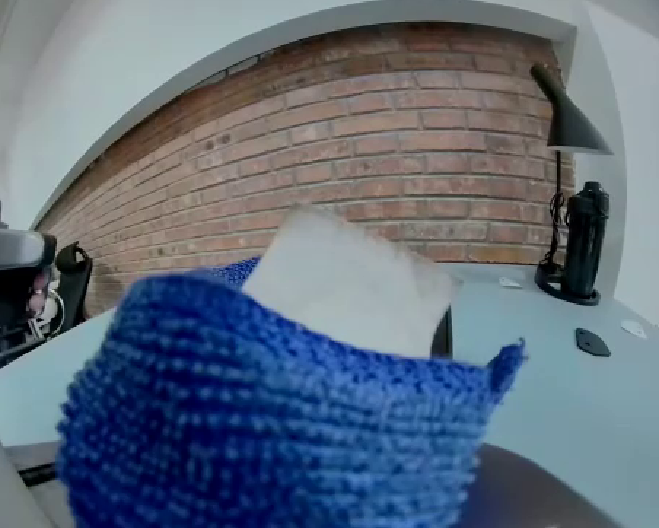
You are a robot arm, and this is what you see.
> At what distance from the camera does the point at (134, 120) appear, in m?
0.620m
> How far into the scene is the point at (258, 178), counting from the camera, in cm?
66.2cm
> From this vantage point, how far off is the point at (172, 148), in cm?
69.1cm
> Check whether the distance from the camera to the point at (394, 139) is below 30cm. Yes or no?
No
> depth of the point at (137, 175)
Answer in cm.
75.4cm
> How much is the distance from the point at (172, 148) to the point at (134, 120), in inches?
9.4in
